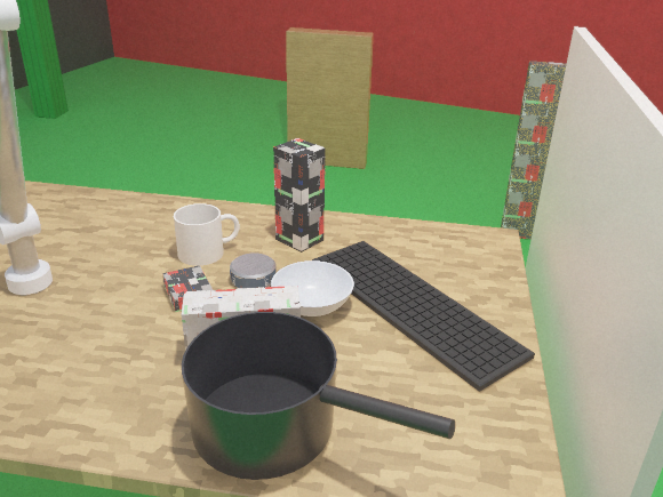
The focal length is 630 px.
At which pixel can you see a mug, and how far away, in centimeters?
(201, 237), 120.0 centimeters

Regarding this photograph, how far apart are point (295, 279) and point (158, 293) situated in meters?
0.25

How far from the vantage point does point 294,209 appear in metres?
1.24

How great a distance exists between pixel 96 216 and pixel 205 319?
577 millimetres

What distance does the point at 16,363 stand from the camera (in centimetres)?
98.2

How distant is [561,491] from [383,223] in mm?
720

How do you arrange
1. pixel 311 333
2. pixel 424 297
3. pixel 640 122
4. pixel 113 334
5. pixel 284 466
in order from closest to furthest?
1. pixel 640 122
2. pixel 284 466
3. pixel 311 333
4. pixel 113 334
5. pixel 424 297

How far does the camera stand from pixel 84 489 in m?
1.54

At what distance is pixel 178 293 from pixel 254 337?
0.23m

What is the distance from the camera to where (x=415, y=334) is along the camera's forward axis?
40.90 inches

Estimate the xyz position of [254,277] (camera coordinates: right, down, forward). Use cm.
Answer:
(-13.8, 5.1, 114.1)

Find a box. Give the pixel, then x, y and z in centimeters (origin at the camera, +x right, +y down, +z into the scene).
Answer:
(184, 282), at (-26.0, 6.1, 112.9)

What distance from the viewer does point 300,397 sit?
925 millimetres

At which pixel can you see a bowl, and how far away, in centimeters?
(317, 286), 116.1 centimeters

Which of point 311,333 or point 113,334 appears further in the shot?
point 113,334

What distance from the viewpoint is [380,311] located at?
109.4 centimetres

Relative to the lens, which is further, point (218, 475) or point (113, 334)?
point (113, 334)

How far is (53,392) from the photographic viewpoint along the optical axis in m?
0.93

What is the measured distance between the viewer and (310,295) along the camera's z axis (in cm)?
114.5

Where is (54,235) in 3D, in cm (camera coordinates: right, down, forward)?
(-57.0, -2.6, 131.7)

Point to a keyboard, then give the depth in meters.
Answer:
(430,317), 1.074 meters
